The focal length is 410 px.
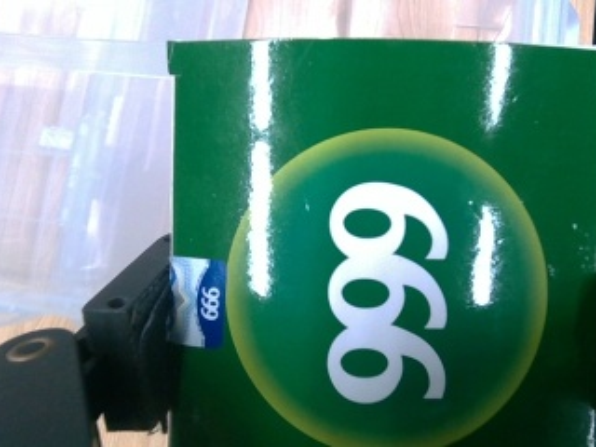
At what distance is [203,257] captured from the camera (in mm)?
74

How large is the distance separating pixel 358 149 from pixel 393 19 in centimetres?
24.5

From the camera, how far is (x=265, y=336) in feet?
0.238

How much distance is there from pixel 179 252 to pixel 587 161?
0.074m

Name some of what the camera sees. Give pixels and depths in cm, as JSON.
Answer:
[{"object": "green box", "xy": [386, 243], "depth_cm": 6.9}]

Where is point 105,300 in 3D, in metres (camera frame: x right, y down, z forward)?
(-0.032, 0.013, 0.069)

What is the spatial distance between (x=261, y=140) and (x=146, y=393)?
0.048 meters

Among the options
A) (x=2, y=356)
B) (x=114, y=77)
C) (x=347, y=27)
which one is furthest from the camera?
(x=114, y=77)

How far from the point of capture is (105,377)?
0.228ft

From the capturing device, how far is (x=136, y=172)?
0.295 metres

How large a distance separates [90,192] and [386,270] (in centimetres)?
28.4

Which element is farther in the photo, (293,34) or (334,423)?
(293,34)

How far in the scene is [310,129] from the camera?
7.0 centimetres

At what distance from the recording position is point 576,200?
6.7 cm

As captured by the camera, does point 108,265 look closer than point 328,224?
No

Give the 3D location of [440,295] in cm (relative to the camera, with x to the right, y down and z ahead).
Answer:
(2.5, 1.2, 6.8)

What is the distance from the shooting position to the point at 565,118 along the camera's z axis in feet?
0.218

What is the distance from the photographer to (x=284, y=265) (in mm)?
71
